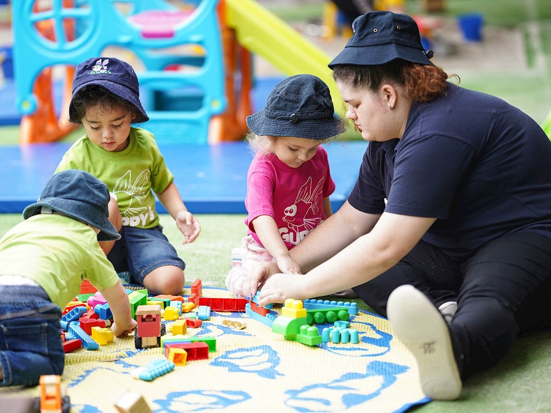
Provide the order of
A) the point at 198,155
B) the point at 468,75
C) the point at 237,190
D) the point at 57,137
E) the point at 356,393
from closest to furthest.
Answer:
the point at 356,393 < the point at 237,190 < the point at 198,155 < the point at 57,137 < the point at 468,75

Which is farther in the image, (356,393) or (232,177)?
(232,177)

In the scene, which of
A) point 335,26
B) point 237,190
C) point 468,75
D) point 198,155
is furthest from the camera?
point 335,26

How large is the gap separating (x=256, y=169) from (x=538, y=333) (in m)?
1.01

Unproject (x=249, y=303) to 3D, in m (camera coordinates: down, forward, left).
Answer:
(0.31, 2.41, 0.08)

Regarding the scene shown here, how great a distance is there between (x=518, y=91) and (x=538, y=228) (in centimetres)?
456

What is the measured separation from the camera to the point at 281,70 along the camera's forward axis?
16.7ft

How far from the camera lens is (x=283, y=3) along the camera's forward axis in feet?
49.0

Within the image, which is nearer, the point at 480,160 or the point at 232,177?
the point at 480,160

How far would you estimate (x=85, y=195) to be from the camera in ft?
6.61

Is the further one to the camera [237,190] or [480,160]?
[237,190]

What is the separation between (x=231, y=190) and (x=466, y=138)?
1.93 meters

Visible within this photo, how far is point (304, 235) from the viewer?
261cm

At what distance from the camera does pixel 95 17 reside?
498 cm

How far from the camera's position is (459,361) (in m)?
1.72

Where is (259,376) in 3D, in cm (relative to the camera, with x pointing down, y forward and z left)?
(43, 192, 4)

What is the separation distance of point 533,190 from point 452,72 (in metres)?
5.92

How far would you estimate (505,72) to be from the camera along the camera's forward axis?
7432 mm

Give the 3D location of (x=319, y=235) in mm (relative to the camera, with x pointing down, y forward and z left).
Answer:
(95, 2485, -145)

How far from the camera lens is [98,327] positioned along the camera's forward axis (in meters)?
2.19

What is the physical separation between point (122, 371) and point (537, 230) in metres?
1.16

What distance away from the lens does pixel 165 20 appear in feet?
17.1

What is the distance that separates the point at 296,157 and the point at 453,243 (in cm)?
59
